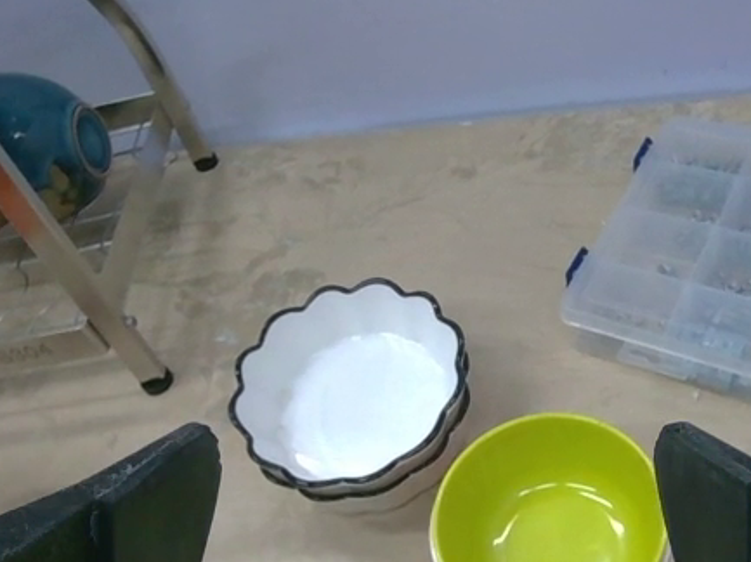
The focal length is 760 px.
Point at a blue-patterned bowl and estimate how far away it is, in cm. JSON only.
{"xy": [49, 130], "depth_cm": 56.9}
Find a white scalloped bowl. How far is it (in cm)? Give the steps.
Position in the image: (351, 373)
Endpoints: (249, 442), (456, 326)
Span in pixels = √((456 - 249)² + (442 - 326)²) = 237 px
True span ≈ 13.7 cm
Distance from the camera = focal length · true span / span in pixels = 760 · 13.7 / 237 = 43.9 cm
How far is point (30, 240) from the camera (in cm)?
44.0
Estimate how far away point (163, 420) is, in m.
0.53
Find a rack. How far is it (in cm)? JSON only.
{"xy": [4, 304], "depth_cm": 64.9}
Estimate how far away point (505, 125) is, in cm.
65.8
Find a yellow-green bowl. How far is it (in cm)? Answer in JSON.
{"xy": [545, 516], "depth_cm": 40.6}
